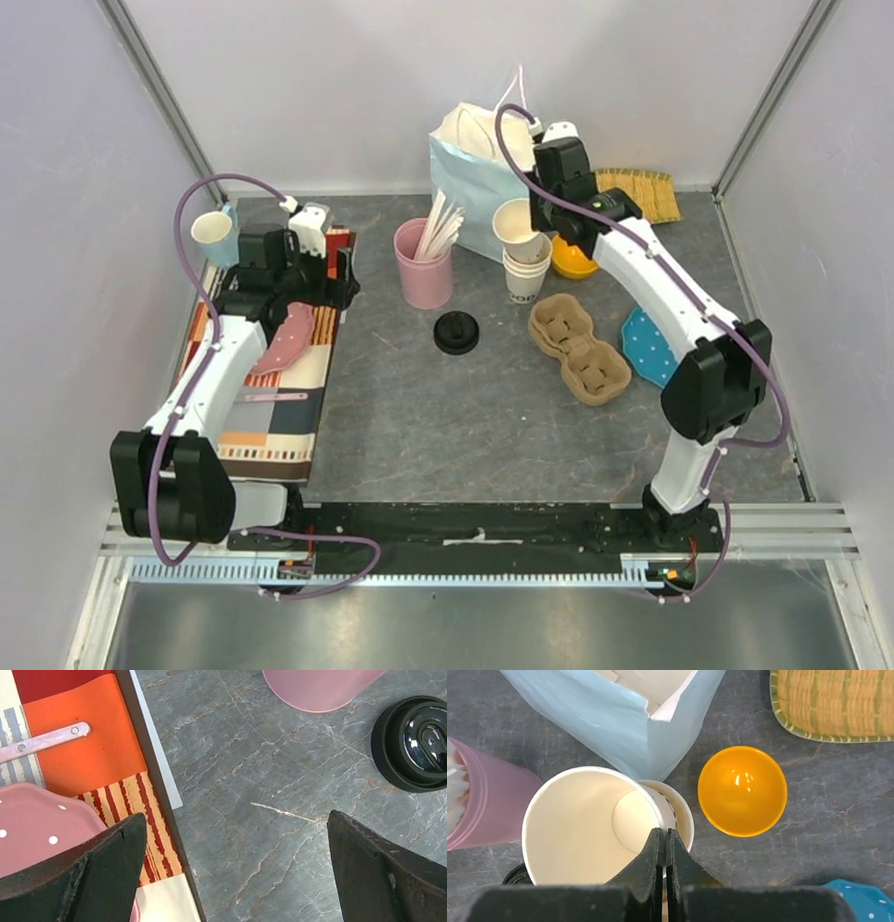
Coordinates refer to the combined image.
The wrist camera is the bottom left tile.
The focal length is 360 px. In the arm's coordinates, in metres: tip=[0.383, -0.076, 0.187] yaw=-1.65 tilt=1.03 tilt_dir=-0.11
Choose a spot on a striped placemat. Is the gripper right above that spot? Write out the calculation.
Striped placemat: at (111, 722)
Spot straight below the gripper: (226, 824)
Error right in the picture ≈ -0.102 m
Error up in the picture ≈ 0.088 m
Picture right, in the arm's axes = (cos(yaw), sin(yaw)) = (cos(-1.65), sin(-1.65)) = (-0.079, -0.997)
Picture up, in the arm's axes = (-sin(yaw), cos(yaw)) = (0.997, -0.079)
Move = error right × picture right + error up × picture up = -0.102 × (-0.079, -0.997) + 0.088 × (0.997, -0.079) = (0.096, 0.095) m
Goal = tip + move = (0.383, -0.076) + (0.096, 0.095) = (0.479, 0.019) m
Length of the move = √(0.096² + 0.095²) = 0.135 m
Lined up (within 0.02 m)? 0.135 ≥ 0.02, so no
